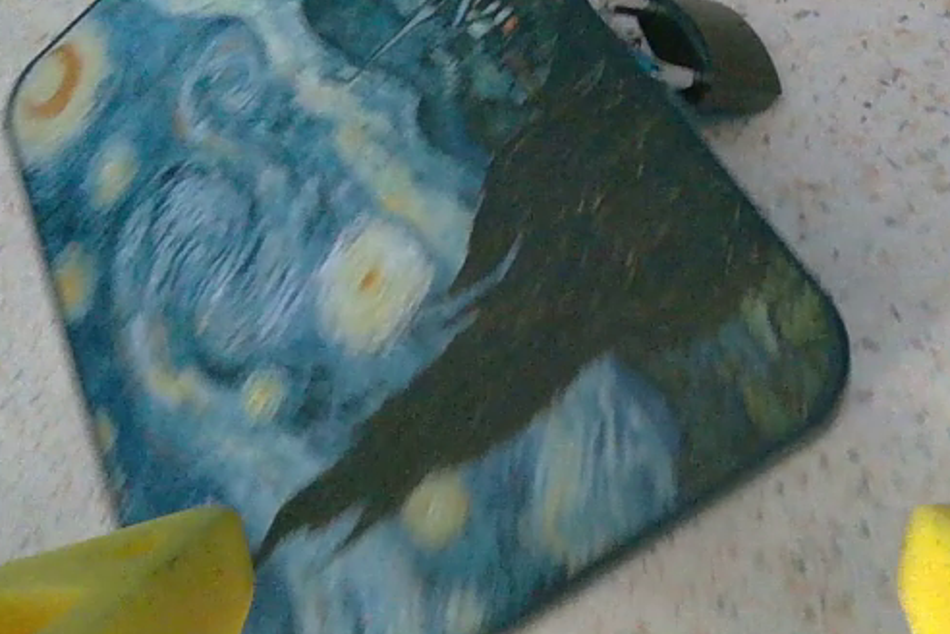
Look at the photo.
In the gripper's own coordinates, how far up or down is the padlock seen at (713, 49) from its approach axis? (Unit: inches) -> up 1.6
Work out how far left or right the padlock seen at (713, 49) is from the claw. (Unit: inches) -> right 1.3
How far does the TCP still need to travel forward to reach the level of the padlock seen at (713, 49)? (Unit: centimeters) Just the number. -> 11.0
